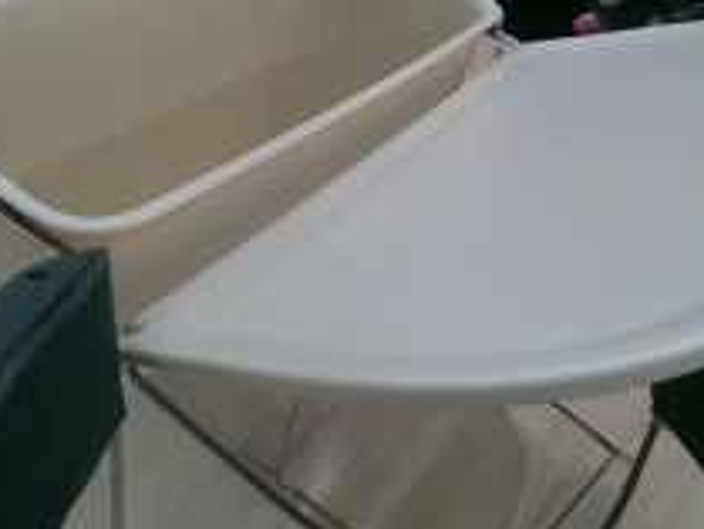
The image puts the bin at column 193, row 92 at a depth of 21 centimetres.
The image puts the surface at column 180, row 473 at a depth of 23 centimetres.
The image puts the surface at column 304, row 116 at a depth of 24 centimetres.
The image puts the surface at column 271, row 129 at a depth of 24 centimetres.
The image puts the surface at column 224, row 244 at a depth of 12 centimetres.
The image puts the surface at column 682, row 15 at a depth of 31 centimetres.
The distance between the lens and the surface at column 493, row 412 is 28 centimetres.
